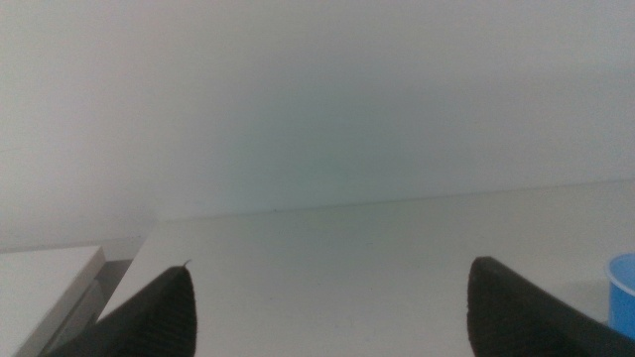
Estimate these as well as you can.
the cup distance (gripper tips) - 325mm
